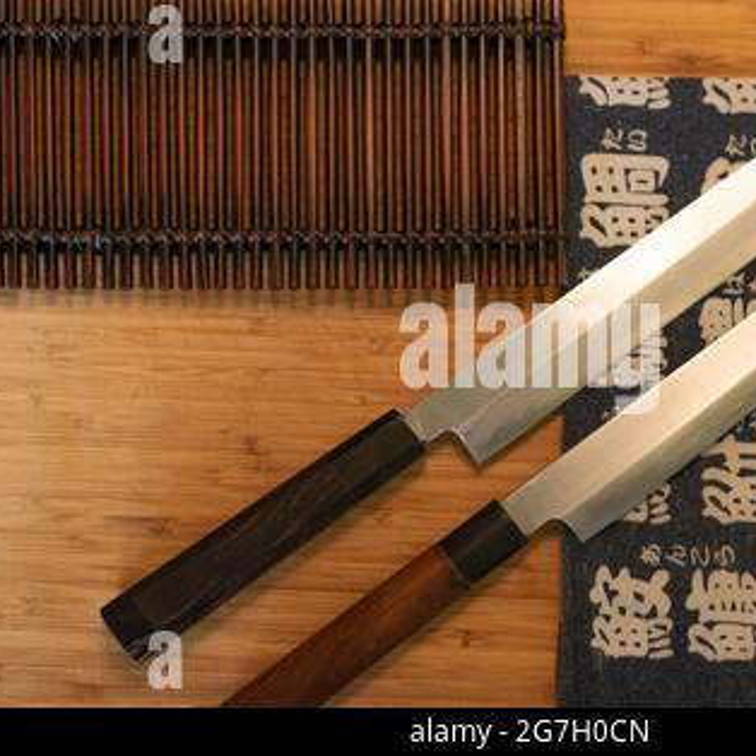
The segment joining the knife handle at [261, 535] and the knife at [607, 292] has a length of 0.171 m.
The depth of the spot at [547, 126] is 0.666 m.
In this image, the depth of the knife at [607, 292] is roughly 0.658 m.
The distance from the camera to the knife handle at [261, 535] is 0.635 m.
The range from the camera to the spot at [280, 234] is 0.659 m.
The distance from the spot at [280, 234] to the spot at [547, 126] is 0.120 m.
